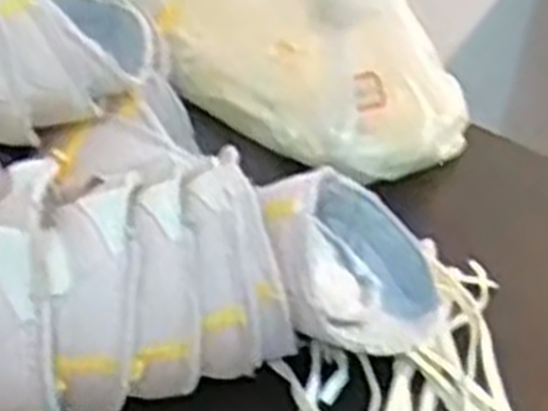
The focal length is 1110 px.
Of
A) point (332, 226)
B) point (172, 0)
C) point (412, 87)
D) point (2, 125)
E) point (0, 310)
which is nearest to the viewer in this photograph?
point (0, 310)

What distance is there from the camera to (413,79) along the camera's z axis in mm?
772

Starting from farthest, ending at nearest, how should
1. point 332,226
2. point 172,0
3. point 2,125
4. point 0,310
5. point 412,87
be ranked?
1. point 172,0
2. point 412,87
3. point 332,226
4. point 2,125
5. point 0,310

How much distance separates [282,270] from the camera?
53.6cm

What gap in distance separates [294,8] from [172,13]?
0.327 ft

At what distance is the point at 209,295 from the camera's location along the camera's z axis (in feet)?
1.680

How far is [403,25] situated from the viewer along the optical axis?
0.782 meters

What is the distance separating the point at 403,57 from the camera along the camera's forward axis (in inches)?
30.60

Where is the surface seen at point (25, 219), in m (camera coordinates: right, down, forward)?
(-0.105, 0.006, 0.467)

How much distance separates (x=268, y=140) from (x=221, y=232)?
0.923ft

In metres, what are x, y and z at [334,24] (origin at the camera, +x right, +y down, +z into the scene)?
(0.044, -0.131, 0.807)

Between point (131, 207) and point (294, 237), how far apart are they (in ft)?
0.289

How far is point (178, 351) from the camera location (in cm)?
51.0

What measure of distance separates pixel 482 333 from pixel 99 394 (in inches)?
8.73

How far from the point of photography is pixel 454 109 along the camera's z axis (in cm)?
78.4

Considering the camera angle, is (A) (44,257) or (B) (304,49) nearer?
(A) (44,257)

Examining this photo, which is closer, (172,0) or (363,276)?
(363,276)

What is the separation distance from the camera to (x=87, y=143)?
0.611 metres

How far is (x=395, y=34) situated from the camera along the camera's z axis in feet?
2.562

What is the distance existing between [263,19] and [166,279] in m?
0.411

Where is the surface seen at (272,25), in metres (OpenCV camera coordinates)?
(-0.001, -0.139, 0.861)

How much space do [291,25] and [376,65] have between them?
94mm

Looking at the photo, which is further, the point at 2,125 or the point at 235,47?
the point at 235,47
